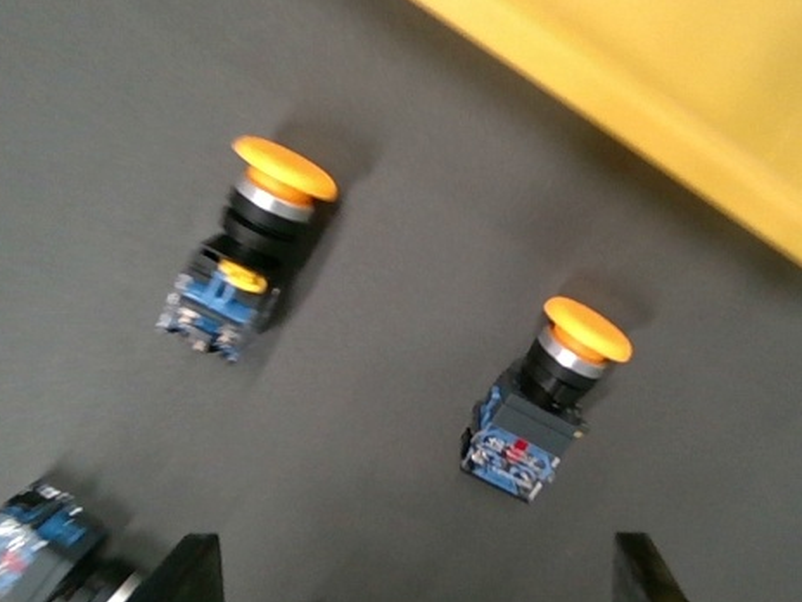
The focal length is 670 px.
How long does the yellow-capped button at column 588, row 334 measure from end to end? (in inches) 1.5
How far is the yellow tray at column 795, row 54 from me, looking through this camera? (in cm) 25.2
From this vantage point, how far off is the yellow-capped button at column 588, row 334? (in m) 0.251
